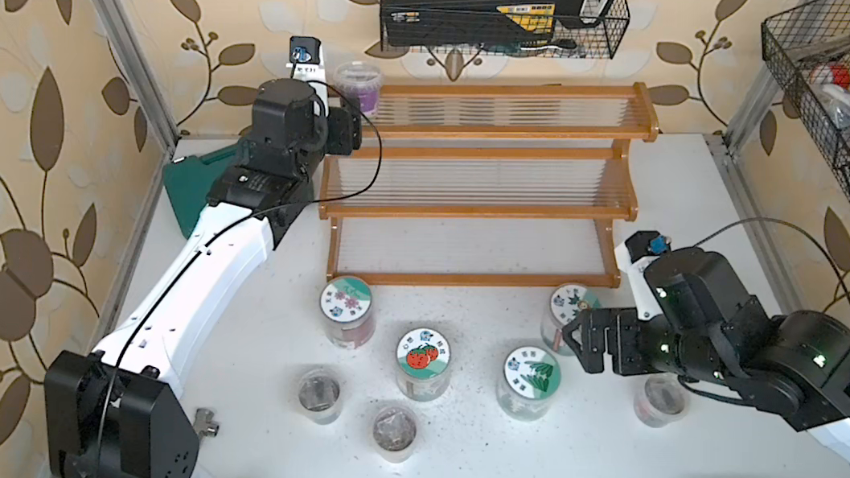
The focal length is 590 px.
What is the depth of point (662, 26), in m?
1.055
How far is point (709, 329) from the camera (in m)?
0.509
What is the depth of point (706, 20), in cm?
105.5
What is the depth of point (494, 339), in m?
0.950
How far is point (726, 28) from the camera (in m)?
1.053
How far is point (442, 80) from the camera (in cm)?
115.5
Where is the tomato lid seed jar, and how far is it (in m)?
(422, 355), 0.841 m
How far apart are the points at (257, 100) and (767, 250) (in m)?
0.954
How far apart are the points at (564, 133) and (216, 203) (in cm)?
49.0
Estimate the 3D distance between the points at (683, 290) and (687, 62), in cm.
75.4
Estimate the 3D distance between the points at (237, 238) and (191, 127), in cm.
80.7
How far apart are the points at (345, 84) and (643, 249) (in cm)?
44.0
